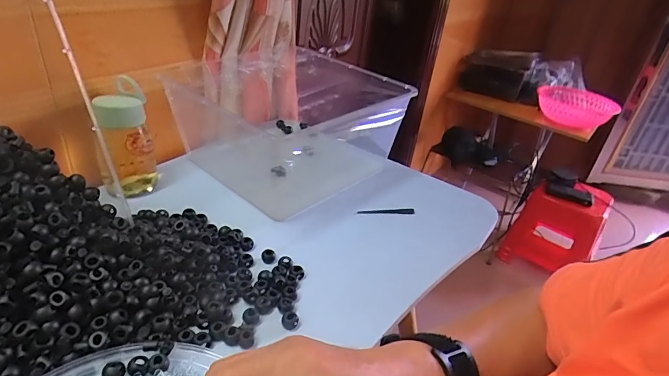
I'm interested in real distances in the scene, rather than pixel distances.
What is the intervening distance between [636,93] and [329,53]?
1.475 metres

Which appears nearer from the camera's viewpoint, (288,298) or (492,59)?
(288,298)

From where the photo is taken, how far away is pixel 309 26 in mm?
1387

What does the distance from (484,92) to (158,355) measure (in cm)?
170.3

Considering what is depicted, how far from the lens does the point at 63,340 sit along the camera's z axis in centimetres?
35.5

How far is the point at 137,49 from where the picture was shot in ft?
2.007

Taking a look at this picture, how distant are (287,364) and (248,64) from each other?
26.12 inches

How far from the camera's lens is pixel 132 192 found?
2.040ft

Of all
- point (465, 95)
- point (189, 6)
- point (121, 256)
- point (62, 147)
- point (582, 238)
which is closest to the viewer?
point (121, 256)

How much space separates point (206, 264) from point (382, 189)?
30.5 centimetres

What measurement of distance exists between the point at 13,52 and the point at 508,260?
5.214 ft

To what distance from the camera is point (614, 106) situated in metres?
1.491

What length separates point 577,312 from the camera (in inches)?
11.81

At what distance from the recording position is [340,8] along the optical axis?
5.115 feet

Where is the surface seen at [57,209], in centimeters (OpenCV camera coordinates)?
(-28.5, 2.2, 42.1)

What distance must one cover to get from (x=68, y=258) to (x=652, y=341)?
18.21 inches

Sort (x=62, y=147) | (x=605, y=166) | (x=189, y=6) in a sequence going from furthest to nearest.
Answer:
(x=605, y=166), (x=189, y=6), (x=62, y=147)

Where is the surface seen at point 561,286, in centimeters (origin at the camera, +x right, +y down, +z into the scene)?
(18.4, 8.1, 33.4)

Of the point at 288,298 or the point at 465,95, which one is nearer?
the point at 288,298

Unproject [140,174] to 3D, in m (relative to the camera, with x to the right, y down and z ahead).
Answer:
(-0.305, -0.021, 0.644)

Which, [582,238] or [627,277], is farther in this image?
[582,238]

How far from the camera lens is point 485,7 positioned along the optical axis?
1507 millimetres

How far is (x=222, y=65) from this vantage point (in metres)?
0.737
